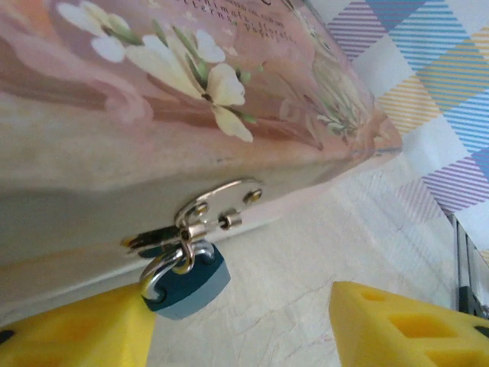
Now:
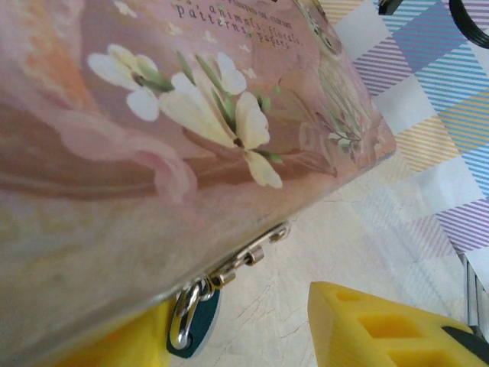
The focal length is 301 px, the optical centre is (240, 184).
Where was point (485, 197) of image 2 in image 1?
[470, 155]
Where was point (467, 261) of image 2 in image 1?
[456, 222]
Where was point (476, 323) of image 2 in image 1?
[467, 282]
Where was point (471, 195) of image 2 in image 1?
[456, 155]
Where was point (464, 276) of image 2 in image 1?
[454, 237]
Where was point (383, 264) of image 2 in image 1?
[363, 237]
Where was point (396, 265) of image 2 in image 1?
[378, 236]
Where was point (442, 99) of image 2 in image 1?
[420, 57]
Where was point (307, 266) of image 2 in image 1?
[270, 251]
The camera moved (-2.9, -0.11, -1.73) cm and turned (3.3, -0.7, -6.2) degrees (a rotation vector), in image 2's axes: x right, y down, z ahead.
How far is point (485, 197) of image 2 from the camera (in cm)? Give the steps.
In image 1: (470, 155)
Lens distortion: small
Without the rotation = (470, 155) rotated by (-3.3, 0.7, 6.2) degrees = (476, 198)
Disparity in x = 476 - 485 = -9 px, too small to triangulate
Depth by eye ~ 54.0 cm
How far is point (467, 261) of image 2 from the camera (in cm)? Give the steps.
In image 1: (456, 222)
Lens distortion: small
Without the rotation = (456, 222) rotated by (-3.3, 0.7, 6.2) degrees = (458, 264)
Disparity in x = 458 - 467 = -9 px, too small to triangulate
Depth by eye ~ 56.1 cm
